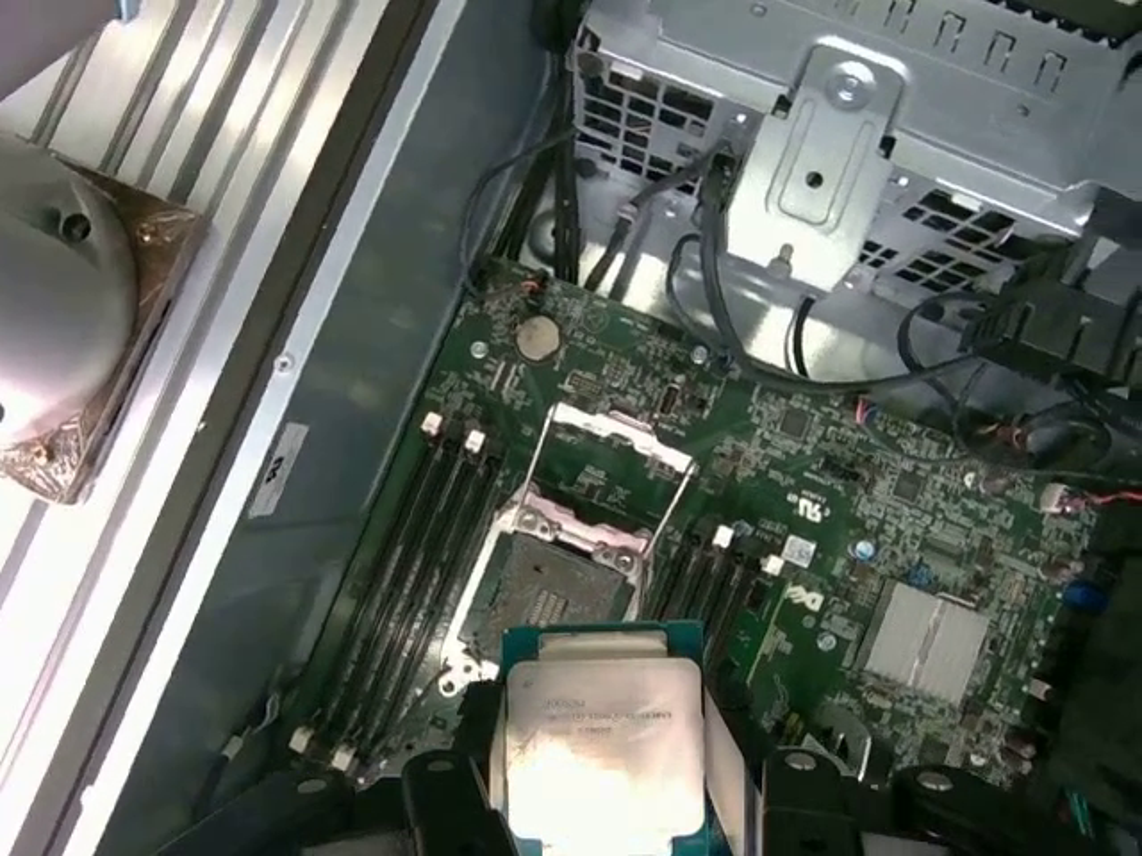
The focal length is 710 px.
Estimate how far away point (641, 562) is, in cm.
31.1
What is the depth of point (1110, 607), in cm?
28.6
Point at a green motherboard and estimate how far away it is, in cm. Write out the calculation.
Position in the image: (866, 580)
Edge pixels: (380, 495), (1003, 744)
Size in the image = sqrt((1003 - 380)^2 + (744 - 495)^2) = 671 px
Physical size: about 29.9 cm
Depth = focal length * physical size / size in the image = 710 * 29.9 / 671 = 31.6 cm
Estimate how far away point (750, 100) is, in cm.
25.1
